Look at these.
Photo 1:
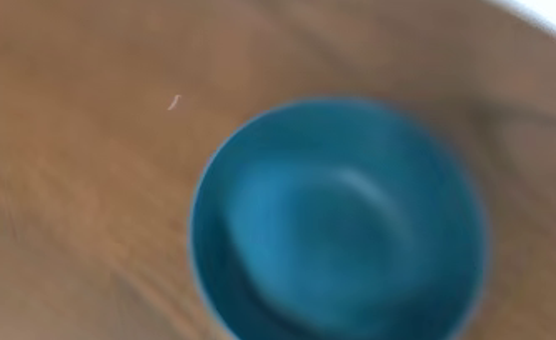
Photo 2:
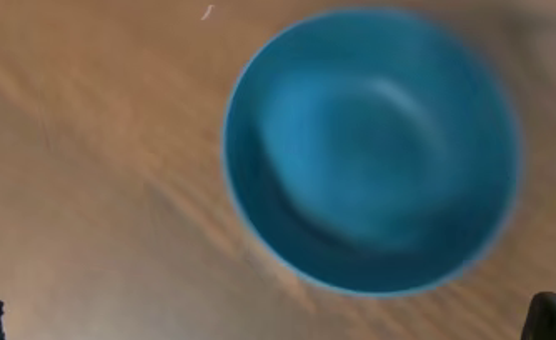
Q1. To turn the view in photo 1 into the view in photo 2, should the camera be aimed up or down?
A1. down

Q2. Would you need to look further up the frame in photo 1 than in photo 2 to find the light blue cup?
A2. no

